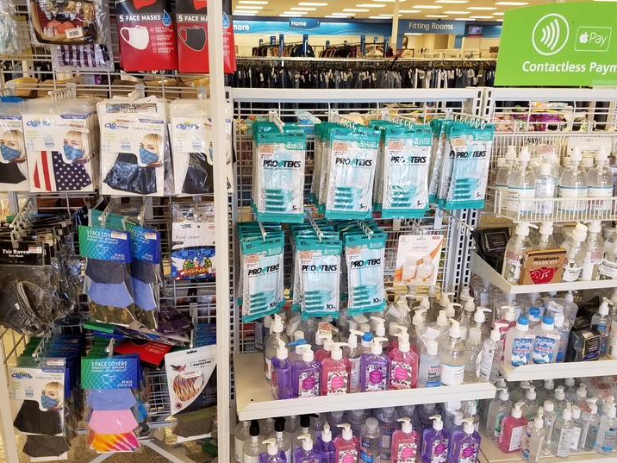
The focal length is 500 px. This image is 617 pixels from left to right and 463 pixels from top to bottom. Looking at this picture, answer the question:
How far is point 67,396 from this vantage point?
5.90ft

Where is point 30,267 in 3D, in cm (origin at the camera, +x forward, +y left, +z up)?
(166, 93, -12)

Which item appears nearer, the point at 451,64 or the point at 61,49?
the point at 61,49

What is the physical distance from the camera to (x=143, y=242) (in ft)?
5.37

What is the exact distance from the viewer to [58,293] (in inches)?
67.4

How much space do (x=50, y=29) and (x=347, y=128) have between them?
3.23 feet

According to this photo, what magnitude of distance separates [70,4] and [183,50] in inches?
14.0

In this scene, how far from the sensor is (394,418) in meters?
2.09

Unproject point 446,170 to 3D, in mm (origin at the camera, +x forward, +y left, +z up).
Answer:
(1837, -506, 224)

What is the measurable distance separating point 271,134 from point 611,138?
1496 millimetres

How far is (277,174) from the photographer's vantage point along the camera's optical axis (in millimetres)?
1704

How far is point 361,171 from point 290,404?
0.89 metres

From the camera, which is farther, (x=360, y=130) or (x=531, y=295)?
(x=531, y=295)

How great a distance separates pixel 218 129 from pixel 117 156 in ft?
1.13

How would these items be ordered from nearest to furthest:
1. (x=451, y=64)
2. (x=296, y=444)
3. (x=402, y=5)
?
(x=296, y=444)
(x=451, y=64)
(x=402, y=5)

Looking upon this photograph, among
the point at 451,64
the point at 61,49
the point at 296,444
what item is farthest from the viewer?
the point at 451,64

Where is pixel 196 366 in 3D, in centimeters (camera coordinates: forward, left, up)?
(187, 42, -51)

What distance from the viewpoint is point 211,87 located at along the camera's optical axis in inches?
56.5

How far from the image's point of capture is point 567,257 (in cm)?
195

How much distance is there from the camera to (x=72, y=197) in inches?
80.4

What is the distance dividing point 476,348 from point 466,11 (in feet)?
54.9

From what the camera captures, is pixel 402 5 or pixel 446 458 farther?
pixel 402 5

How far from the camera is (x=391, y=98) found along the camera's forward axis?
191 cm
